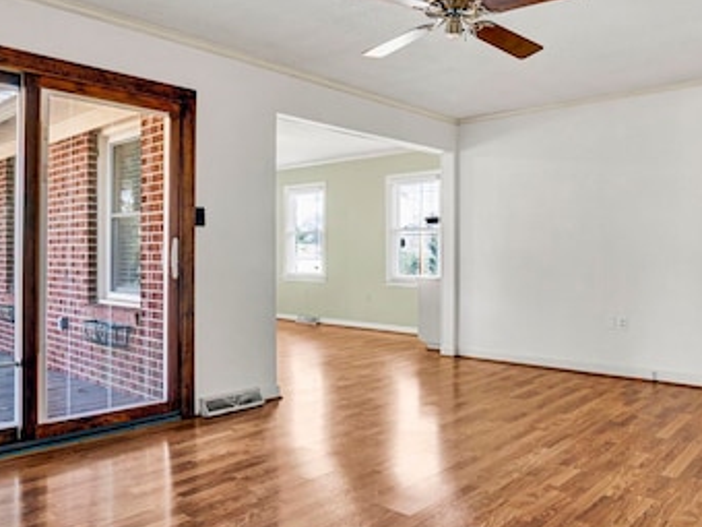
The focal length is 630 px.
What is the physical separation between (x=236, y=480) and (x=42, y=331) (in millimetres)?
1484

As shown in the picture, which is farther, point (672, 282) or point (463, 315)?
point (463, 315)

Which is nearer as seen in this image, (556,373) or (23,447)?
(23,447)

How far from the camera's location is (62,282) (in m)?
3.83

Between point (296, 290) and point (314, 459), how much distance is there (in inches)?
266

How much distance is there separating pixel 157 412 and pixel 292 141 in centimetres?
472

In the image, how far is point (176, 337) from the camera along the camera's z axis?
4.24 meters

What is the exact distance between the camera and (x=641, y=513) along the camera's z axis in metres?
2.62

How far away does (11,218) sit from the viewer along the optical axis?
359 centimetres

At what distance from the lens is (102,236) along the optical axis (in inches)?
161

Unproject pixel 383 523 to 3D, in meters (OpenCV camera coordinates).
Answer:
(0.13, 1.06, 2.56)

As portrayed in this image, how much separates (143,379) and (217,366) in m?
0.49

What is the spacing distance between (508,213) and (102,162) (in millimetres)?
3807

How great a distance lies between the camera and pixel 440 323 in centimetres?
694

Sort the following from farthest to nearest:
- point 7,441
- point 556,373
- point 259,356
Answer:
point 556,373 > point 259,356 > point 7,441

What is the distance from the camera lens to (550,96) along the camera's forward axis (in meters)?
5.56

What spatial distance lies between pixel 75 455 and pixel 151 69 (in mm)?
2378

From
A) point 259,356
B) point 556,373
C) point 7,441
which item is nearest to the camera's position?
point 7,441

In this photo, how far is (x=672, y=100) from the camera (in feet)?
16.9

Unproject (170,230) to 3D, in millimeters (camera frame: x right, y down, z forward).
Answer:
(-1189, -218, 4233)

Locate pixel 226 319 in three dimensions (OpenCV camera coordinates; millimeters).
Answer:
(-874, 394, 4490)

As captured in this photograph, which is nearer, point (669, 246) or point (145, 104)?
point (145, 104)

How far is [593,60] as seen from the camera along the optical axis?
4.54 meters
